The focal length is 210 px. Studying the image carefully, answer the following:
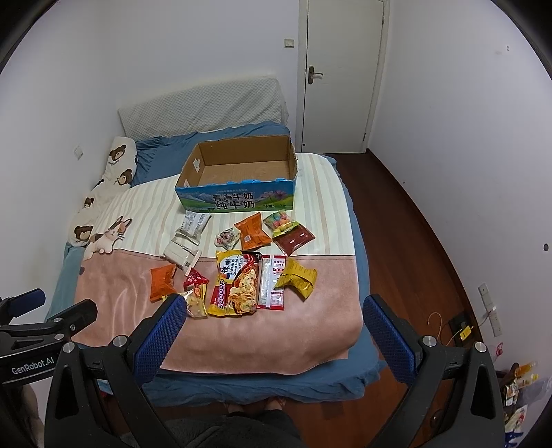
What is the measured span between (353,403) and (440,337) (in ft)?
2.642

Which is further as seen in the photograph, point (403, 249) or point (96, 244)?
point (403, 249)

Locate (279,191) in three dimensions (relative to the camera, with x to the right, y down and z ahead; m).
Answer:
(0.003, -0.106, 0.519)

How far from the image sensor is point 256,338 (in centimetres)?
40.4

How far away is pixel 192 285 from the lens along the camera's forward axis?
1.456 feet

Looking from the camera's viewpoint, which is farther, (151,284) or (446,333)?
(446,333)

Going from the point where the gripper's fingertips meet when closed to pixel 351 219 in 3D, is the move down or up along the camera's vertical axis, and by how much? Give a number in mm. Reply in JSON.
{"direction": "up", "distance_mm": 77}

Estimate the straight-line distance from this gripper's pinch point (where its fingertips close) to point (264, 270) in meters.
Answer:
0.350

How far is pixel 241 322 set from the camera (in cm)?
41.6

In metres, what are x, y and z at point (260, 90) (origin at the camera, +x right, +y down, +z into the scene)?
(-0.145, -1.187, 1.468)

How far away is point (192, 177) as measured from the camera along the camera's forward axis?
0.609m

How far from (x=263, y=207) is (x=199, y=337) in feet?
1.176

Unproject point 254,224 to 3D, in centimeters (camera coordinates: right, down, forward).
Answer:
(-5.9, -2.4, 53.2)

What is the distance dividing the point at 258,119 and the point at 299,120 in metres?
0.528

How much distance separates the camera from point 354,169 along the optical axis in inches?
84.59

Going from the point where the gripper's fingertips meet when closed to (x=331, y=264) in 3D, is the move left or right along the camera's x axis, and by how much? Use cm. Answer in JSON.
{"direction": "right", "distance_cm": 12.4}

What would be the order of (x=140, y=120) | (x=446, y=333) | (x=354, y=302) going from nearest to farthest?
1. (x=354, y=302)
2. (x=446, y=333)
3. (x=140, y=120)

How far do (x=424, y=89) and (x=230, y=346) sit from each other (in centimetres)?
212.1

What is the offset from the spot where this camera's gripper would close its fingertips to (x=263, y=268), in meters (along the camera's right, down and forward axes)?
(-0.035, 0.042, 0.348)

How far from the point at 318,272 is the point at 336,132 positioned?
214.5 centimetres

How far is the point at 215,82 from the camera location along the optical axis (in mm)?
1413

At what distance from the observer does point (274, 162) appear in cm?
69.5

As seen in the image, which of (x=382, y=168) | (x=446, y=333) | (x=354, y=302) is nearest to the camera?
(x=354, y=302)

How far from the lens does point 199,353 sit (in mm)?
392

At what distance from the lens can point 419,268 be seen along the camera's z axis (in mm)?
1407

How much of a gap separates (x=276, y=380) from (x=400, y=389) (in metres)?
0.861

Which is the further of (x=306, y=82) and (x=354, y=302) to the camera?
(x=306, y=82)
